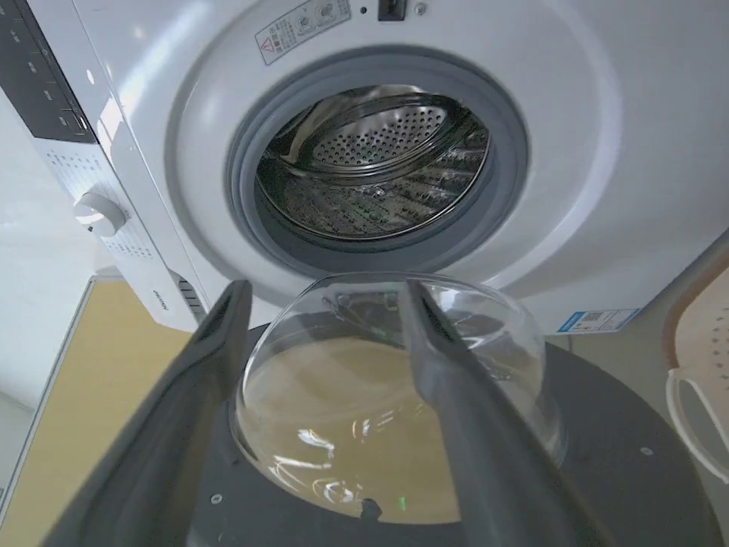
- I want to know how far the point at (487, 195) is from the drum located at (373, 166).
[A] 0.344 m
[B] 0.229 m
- [A]
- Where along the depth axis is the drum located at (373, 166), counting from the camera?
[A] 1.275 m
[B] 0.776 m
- [B]
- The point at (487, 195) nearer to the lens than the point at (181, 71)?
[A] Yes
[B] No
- [B]
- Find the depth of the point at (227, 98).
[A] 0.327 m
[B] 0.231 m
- [A]
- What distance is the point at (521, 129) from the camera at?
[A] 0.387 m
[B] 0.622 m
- [A]
